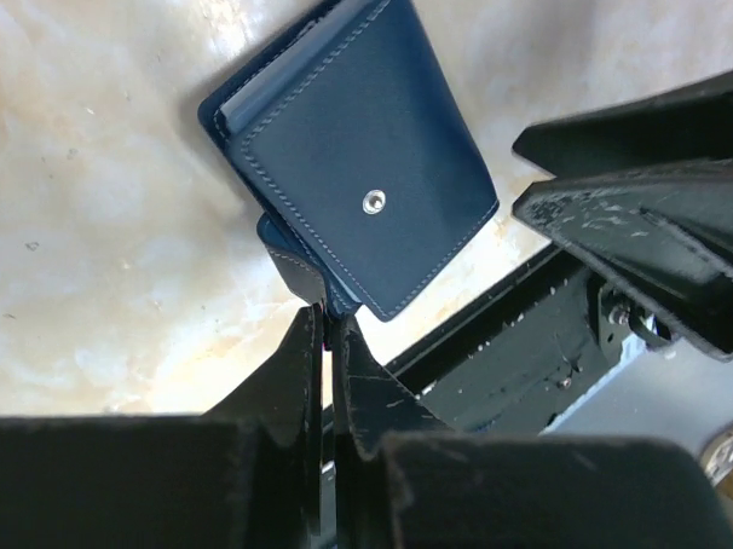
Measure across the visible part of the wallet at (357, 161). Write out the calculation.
Physical size ≈ 10.5 cm
Edges: (289, 28), (422, 288)
Size in the image = √((422 − 289)² + (288 − 28)²) = 292 px
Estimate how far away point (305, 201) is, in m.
0.161
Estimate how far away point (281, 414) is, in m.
0.077
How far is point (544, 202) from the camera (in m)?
0.161
